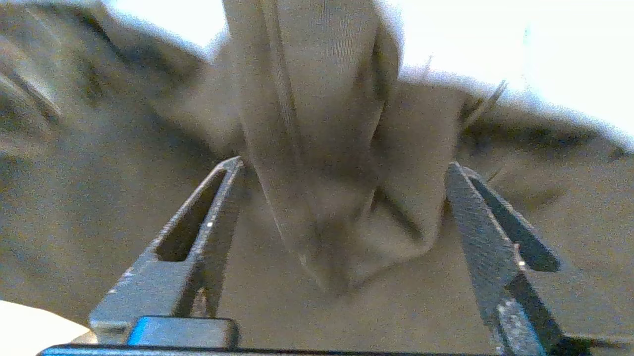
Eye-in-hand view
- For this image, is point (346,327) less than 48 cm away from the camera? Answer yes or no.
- Yes
